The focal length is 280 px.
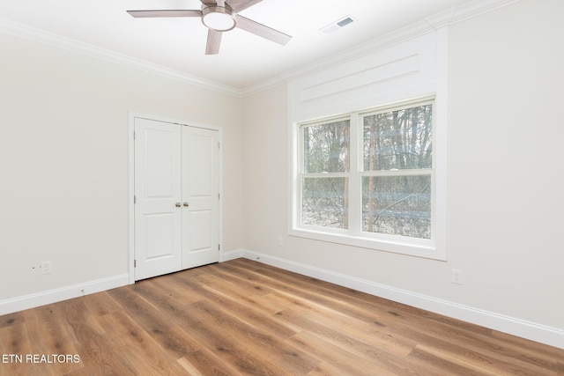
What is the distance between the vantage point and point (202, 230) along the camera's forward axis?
4285mm

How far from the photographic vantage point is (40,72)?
2.93 m

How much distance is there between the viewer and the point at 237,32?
116 inches

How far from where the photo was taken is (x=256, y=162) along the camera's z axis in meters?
4.58

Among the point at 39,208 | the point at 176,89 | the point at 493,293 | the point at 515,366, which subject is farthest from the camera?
the point at 176,89

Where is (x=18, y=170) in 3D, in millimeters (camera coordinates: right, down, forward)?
(-2617, -175, 2805)

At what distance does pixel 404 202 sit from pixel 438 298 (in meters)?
0.97

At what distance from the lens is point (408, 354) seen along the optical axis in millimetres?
2037

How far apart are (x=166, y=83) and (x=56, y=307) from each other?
2.92 metres

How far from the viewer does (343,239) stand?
343 centimetres

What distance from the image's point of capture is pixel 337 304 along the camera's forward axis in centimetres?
290

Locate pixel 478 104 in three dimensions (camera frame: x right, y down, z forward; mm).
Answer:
(1725, -733, 2469)

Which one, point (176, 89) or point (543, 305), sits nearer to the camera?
point (543, 305)

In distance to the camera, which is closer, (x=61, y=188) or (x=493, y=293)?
(x=493, y=293)

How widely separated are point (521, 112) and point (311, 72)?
7.62 ft

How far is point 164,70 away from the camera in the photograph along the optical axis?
12.5ft

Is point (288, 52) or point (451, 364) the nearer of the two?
point (451, 364)

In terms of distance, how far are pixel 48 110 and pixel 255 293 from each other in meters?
2.96

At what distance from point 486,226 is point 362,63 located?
6.91 feet

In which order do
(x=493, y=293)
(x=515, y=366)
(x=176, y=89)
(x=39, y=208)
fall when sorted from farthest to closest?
(x=176, y=89) > (x=39, y=208) > (x=493, y=293) > (x=515, y=366)

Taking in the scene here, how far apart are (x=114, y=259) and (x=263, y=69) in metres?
3.12

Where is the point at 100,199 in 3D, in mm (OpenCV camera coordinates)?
(-2133, 135, 3320)

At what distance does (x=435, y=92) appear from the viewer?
2.71 meters
